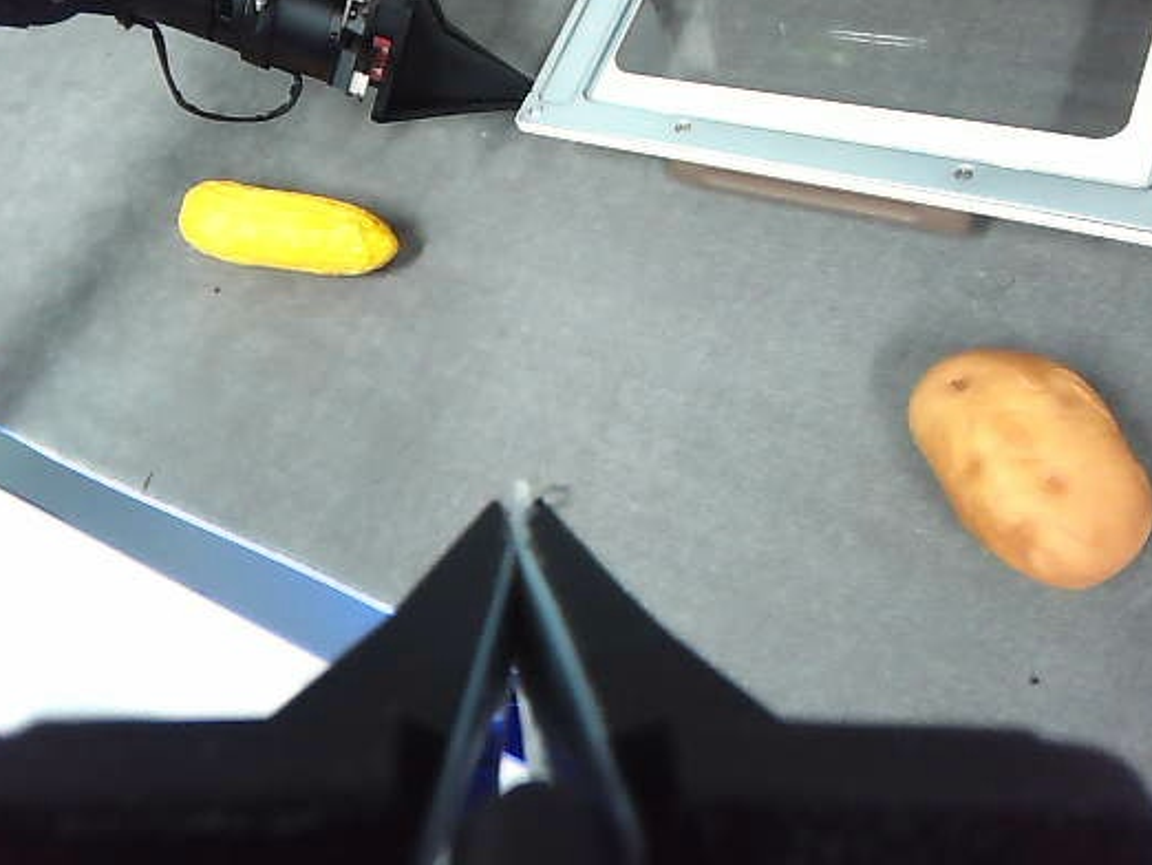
**What is the maximum extent of the brown potato in m? Leave out the unit.**
0.089

